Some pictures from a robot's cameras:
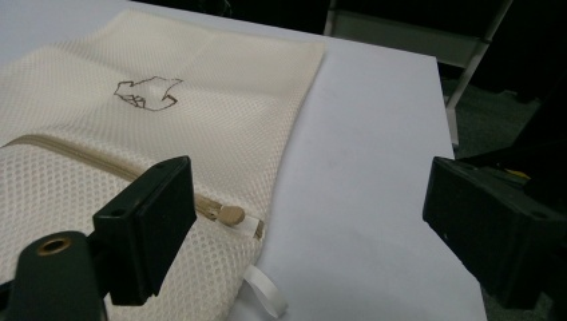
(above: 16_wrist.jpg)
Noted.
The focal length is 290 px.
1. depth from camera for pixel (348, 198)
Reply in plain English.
Somewhere near 221 millimeters.
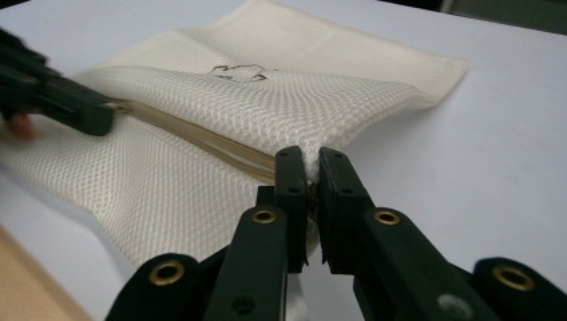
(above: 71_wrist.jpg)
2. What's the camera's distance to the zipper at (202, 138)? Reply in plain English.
167 millimeters, roughly.
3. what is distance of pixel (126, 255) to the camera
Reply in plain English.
Estimated at 169 millimeters.
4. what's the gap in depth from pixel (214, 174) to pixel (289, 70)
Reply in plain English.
Just about 155 millimeters.
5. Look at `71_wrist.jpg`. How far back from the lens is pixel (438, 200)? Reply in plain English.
The camera is 205 millimeters from pixel (438, 200).
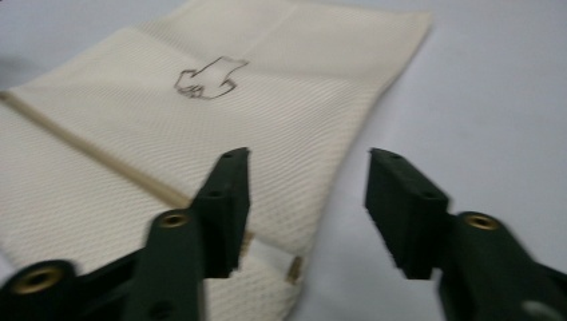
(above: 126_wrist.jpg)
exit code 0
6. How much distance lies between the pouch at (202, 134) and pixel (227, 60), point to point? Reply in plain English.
It's about 107 millimeters.
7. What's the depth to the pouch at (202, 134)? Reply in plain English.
Estimated at 225 millimeters.
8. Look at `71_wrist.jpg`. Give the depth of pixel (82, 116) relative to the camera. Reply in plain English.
The camera is 185 millimeters from pixel (82, 116).
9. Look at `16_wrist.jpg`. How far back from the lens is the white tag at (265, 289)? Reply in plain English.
Close to 155 millimeters.
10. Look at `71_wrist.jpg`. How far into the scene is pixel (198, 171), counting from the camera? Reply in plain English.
It's roughly 165 millimeters from the lens.
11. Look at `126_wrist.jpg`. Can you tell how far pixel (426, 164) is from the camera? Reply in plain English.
195 millimeters, roughly.
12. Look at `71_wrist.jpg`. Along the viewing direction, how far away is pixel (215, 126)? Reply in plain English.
Depth: 154 millimeters.
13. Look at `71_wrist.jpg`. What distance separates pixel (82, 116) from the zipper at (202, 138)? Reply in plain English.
Roughly 86 millimeters.
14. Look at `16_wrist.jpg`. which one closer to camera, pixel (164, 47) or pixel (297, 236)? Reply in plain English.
I'd say pixel (297, 236).
